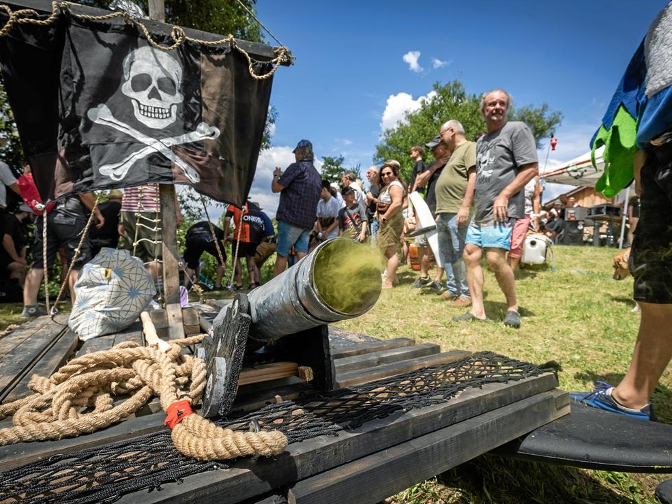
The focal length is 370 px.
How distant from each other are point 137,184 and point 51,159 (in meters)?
0.78

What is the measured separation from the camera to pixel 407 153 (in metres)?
34.0

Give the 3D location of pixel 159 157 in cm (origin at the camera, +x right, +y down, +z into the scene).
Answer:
(-149, -80, 313)

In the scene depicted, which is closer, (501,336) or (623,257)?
(623,257)

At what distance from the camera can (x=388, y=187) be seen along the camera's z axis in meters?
6.16

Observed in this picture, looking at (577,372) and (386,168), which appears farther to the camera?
(386,168)

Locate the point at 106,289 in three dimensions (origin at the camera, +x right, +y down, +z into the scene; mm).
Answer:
(-1774, 289, 2856)

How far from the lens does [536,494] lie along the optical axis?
167 cm

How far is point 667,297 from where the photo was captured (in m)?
1.83

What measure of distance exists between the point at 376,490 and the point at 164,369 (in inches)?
36.7

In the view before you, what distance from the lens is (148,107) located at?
10.3 feet

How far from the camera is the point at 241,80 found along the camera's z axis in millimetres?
3603

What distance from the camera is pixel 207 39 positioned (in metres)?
3.37

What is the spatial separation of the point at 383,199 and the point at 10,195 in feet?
27.4

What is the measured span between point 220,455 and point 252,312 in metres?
0.46

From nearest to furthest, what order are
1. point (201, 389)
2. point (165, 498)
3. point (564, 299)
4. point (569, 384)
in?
point (165, 498) → point (201, 389) → point (569, 384) → point (564, 299)

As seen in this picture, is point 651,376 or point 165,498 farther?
point 651,376

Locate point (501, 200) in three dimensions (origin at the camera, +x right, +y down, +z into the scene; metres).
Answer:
(1.67, -0.52, 3.78)

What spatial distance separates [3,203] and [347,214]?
5.32 metres

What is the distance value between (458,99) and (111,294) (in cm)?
3953

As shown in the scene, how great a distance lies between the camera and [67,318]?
11.6 ft

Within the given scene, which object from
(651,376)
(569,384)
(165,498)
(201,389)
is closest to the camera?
(165,498)

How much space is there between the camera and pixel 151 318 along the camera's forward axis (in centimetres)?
295
